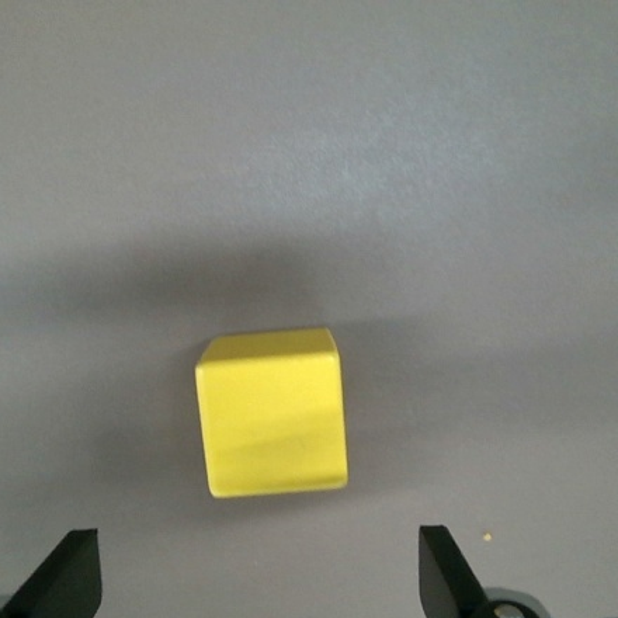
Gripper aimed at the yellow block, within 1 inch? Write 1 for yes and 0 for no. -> 0
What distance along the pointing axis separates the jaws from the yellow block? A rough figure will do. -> 1 inch
